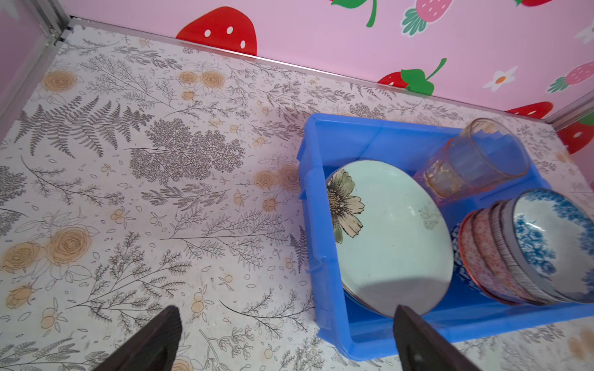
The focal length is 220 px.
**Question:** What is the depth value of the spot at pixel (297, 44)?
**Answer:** Somewhere near 45.8 centimeters.

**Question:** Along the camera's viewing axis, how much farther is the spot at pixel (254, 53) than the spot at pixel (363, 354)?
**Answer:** Close to 29.2 centimeters.

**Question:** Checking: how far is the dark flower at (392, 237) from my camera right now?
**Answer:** I'd say 31.1 centimeters.

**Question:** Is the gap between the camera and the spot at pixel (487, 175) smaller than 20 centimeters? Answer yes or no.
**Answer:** No

